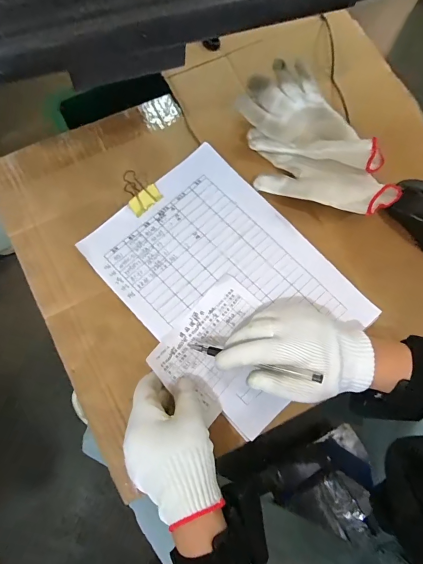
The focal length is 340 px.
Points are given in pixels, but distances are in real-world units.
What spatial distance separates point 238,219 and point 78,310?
0.725 ft

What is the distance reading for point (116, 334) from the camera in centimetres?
38.3

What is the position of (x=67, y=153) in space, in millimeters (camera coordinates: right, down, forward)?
(-183, -157, 435)

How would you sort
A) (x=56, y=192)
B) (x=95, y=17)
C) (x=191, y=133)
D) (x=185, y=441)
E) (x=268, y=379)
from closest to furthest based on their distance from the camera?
(x=95, y=17) → (x=185, y=441) → (x=268, y=379) → (x=56, y=192) → (x=191, y=133)

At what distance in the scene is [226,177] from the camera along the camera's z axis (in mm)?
442

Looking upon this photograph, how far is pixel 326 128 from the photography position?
0.47 m

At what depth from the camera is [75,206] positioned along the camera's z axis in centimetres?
42.3

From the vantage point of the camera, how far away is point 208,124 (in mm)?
476

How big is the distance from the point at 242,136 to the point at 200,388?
1.060 feet

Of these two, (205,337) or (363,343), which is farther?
(205,337)

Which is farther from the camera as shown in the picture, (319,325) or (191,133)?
(191,133)

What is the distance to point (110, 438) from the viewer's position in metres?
0.35

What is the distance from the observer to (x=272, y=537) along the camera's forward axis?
42.4 centimetres

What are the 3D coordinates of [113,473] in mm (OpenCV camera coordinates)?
(-109, 211, 338)

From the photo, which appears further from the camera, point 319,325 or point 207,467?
point 319,325

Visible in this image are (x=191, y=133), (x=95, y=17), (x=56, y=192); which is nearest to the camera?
(x=95, y=17)

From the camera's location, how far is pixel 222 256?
412mm

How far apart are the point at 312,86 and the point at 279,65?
0.05 metres

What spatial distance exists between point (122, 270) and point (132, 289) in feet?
0.09

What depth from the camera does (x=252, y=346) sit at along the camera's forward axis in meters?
0.32

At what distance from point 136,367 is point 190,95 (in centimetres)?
36.3

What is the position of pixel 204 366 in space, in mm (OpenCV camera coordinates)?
(-10, 97, 369)

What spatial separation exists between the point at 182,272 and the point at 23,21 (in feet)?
0.81
